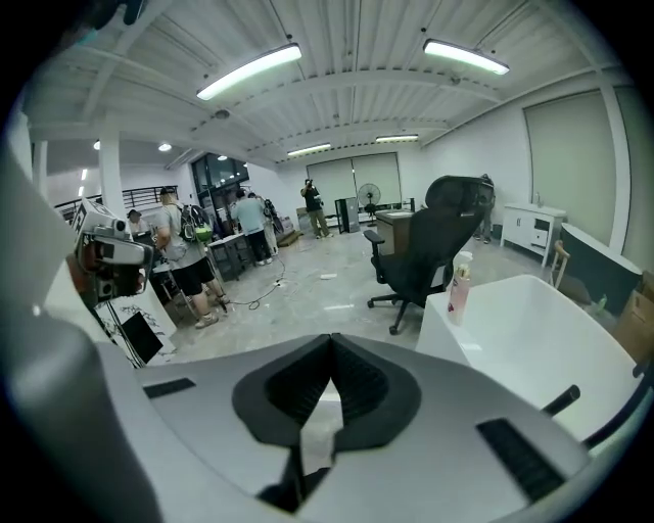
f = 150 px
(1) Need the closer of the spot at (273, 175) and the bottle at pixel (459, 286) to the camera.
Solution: The bottle at pixel (459, 286) is the nearer one.
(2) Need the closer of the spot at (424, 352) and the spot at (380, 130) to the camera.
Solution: The spot at (424, 352) is the nearer one.
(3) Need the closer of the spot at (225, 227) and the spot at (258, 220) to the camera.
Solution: The spot at (258, 220) is the nearer one.
